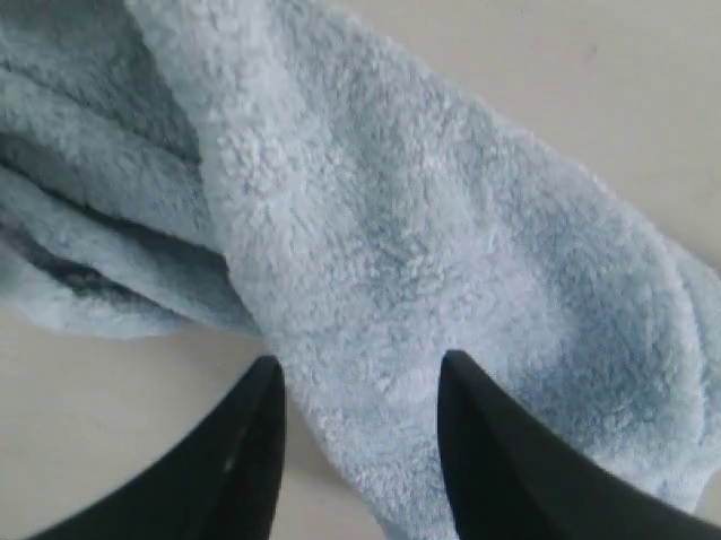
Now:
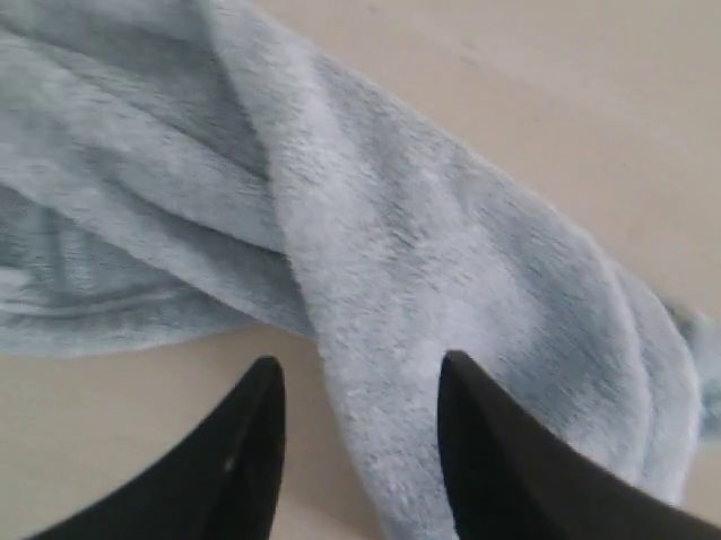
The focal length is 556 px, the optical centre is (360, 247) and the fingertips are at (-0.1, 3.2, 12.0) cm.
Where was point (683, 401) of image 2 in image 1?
out of view
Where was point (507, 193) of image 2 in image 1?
[543, 178]
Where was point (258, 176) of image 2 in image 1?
[189, 163]
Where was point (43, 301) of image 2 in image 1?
out of view
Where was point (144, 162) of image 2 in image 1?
[32, 143]
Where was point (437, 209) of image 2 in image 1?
[441, 210]
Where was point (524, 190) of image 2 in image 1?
[569, 167]
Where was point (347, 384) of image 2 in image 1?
[319, 411]
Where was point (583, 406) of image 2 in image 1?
[616, 428]
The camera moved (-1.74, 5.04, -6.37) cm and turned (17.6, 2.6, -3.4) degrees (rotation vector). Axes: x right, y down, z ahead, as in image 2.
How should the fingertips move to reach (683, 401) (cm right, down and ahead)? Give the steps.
In image 1: out of view, so can't triangulate
Depth ≈ 21.9 cm
Right of the camera = (x - centre x) · depth / focal length = (683 - 360) · 21.9 / 556 = 12.7 cm
Down from the camera = (y - centre y) · depth / focal length = (401 - 247) · 21.9 / 556 = 6.1 cm
From the fingertips = (right, down, depth) - fingertips = (12.7, 6.1, 21.9) - (-0.1, 3.2, 12.0) = (12.8, 2.9, 9.9) cm
Between the fingers? no
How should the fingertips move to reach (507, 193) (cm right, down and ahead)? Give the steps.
In image 1: (543, 178)
Lens distortion: small
With the camera's turn undone = (543, 178) rotated by (-17.6, -2.6, 3.4) degrees = (516, 360)
Parallax in y = 360 - 193 = 167 px
Pixels from centre = 360 - 247 = 113 px
Depth = (focal length · move down - pixels from centre · move ahead) / parallax = (556 · 5.04 - 113 · (-6.37)) / 167 = (2802.24 - (-719.81)) / 167 = 3522.05 / 167 = 21.1 cm
Right of the camera = (x - centre x) · depth / focal length = (507 - 360) · 21.1 / 556 = 5.6 cm
Down from the camera = (y - centre y) · depth / focal length = (193 - 247) · 21.1 / 556 = -2.0 cm
From the fingertips = (right, down, depth) - fingertips = (5.6, -2.0, 21.1) - (-0.1, 3.2, 12.0) = (5.7, -5.2, 9.1) cm
Between the fingers? no
